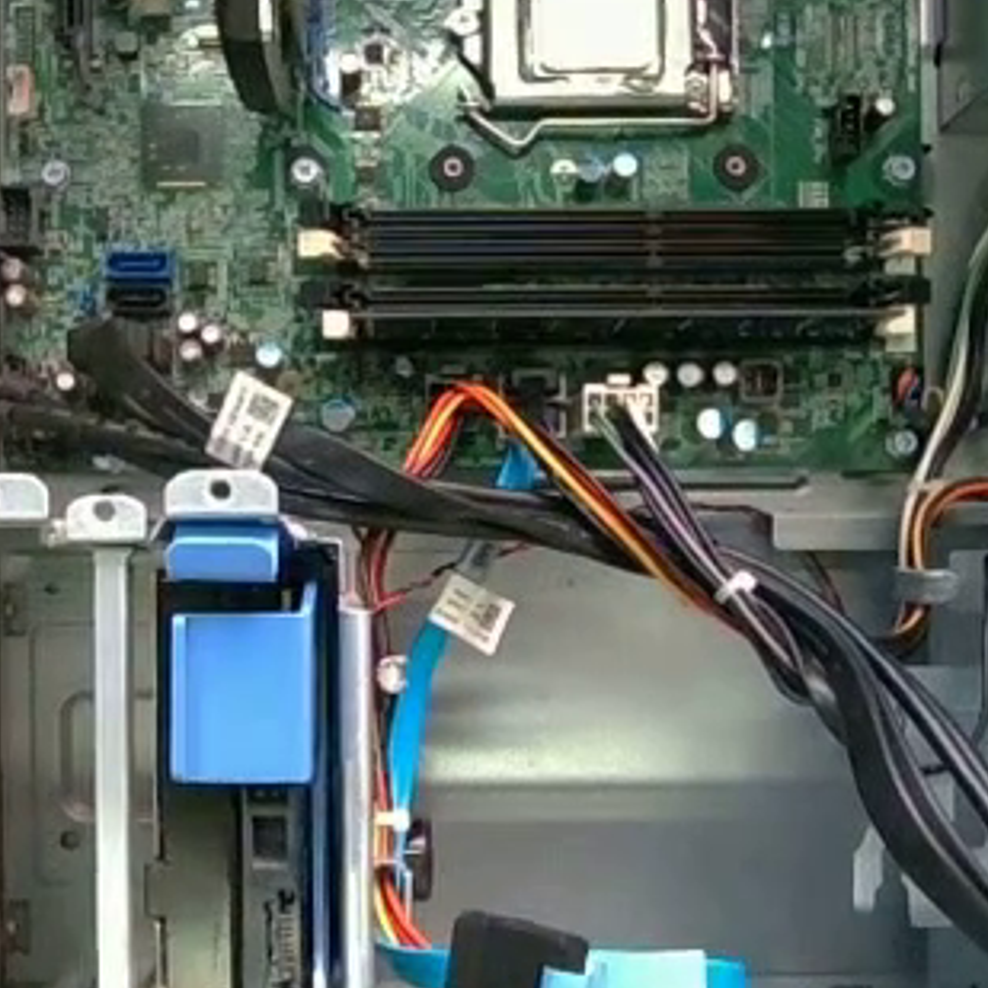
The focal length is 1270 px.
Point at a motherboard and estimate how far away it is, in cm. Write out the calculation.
Location: (404, 94)
Edges: (1, 137), (922, 137)
Size in the image = 922 - 1 = 921 px
True size ≈ 24.4 cm
Distance from the camera = focal length × true size / size in the image = 1270 × 24.4 / 921 = 33.6 cm
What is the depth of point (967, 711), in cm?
27.9
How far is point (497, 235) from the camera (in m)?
0.326
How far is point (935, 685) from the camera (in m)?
0.289
